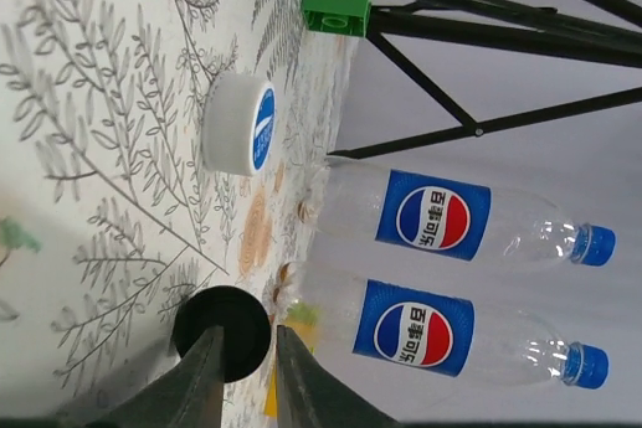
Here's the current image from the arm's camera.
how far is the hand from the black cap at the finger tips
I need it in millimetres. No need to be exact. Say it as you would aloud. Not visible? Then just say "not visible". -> ten millimetres
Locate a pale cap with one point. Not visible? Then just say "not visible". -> 240,128
